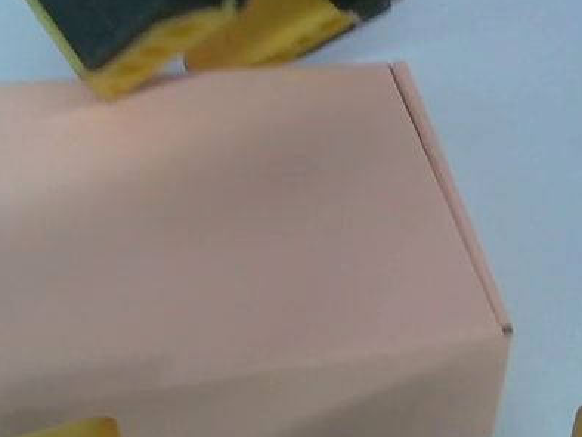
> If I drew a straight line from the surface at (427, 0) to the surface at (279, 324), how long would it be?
24 cm
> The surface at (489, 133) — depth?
25 cm
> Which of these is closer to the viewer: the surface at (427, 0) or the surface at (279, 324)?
The surface at (279, 324)
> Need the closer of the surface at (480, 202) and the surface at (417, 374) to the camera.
The surface at (417, 374)
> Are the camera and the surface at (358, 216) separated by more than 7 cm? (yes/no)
Yes
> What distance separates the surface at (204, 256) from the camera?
14 cm
